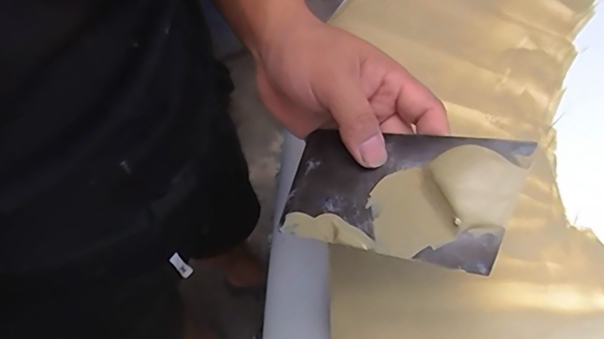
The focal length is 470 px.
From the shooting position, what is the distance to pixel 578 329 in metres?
0.291

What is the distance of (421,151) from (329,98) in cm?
6.1

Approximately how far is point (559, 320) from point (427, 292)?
0.082 m

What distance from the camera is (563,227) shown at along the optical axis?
32.3 centimetres

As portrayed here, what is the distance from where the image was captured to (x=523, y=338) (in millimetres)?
299

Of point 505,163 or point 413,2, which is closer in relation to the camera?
point 505,163

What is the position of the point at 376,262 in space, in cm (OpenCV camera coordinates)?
(5.6, 7.0, 35.6)

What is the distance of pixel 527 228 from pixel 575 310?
60mm

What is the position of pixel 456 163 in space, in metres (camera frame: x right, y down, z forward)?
(0.082, -0.003, 0.250)

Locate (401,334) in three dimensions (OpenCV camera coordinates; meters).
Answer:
(0.069, 0.115, 0.329)

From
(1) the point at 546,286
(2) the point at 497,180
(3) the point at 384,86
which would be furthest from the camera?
(1) the point at 546,286

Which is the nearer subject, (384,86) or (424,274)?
(384,86)

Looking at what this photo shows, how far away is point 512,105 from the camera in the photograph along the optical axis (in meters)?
0.376

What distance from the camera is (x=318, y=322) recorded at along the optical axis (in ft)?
1.347

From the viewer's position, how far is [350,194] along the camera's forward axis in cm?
28.1

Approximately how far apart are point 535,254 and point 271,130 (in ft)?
3.670

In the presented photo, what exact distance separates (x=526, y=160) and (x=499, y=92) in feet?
0.542

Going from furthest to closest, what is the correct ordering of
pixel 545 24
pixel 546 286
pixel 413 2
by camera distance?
1. pixel 413 2
2. pixel 545 24
3. pixel 546 286

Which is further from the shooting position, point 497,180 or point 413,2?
point 413,2

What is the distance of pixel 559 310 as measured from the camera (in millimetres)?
300

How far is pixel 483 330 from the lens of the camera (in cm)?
30.9

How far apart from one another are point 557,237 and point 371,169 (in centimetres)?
14.5

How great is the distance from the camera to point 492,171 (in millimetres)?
243
